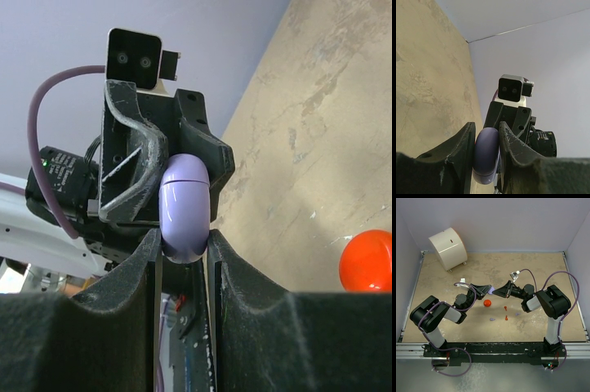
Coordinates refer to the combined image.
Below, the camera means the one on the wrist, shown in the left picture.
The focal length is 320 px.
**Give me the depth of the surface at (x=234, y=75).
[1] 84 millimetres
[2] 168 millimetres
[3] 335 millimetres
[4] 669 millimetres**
4

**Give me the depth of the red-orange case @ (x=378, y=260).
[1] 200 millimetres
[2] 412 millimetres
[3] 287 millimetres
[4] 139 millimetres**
1

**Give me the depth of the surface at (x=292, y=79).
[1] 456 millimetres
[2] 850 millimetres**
1

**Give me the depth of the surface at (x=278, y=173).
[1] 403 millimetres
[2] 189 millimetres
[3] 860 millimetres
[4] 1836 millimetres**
1

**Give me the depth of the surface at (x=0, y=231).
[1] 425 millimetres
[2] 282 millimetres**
1

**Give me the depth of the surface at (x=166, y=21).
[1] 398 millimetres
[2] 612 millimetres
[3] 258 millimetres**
2

